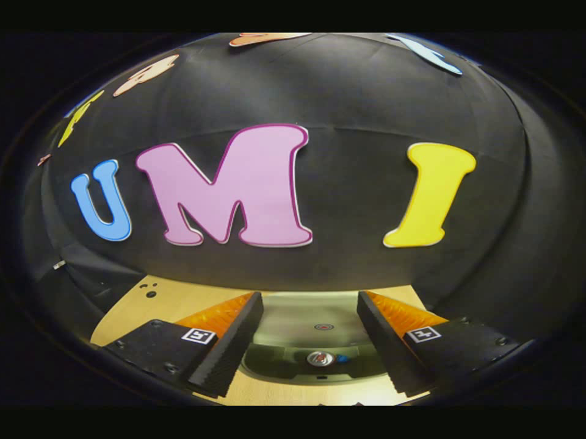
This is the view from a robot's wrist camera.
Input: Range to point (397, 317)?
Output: Maybe 9.5cm.
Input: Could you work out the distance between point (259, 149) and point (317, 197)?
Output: Estimated: 14.0cm.
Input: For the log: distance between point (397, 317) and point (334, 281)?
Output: They're about 41.0cm apart.
